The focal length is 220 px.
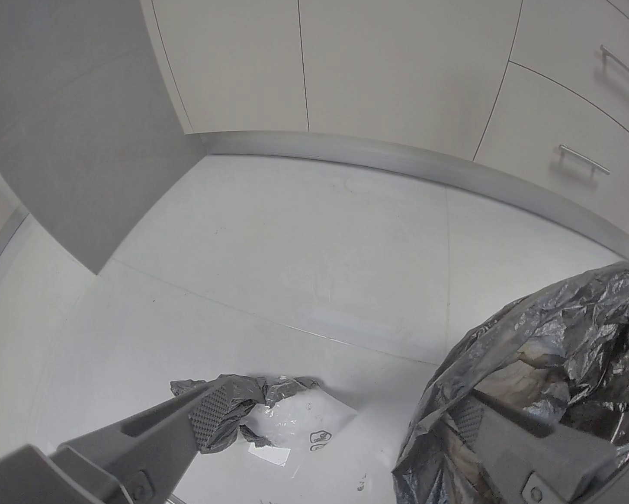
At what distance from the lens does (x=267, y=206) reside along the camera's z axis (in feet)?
1.68

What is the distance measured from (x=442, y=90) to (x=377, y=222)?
29.2 centimetres

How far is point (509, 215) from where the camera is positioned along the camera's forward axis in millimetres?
451

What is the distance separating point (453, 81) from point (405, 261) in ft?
1.15

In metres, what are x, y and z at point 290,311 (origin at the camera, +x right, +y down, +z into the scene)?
(-0.038, 0.095, 0.348)

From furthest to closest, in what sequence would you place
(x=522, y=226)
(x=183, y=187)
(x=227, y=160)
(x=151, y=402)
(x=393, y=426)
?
(x=227, y=160) > (x=183, y=187) > (x=522, y=226) > (x=151, y=402) > (x=393, y=426)

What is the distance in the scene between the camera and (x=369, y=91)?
385mm

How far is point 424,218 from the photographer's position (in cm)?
45.5

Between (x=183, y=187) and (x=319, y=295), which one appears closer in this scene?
(x=319, y=295)

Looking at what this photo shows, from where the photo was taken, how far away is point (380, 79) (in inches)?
14.11

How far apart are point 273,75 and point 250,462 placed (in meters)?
0.69

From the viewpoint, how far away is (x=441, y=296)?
339 mm

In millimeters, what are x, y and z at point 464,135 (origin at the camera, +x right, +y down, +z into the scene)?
(298, -245, 372)

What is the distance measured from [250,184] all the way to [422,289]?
48.2 cm

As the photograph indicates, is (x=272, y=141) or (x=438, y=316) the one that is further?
(x=272, y=141)

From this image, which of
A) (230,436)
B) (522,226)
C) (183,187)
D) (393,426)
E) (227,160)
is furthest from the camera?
(227,160)

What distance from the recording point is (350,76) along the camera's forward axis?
0.38 m

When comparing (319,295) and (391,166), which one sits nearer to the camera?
(319,295)

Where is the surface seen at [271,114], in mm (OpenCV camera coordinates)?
(-107, -330, 496)

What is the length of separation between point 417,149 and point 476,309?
38.9 cm

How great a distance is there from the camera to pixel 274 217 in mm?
488

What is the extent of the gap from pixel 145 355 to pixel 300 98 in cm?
58.9

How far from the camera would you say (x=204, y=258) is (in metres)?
0.44
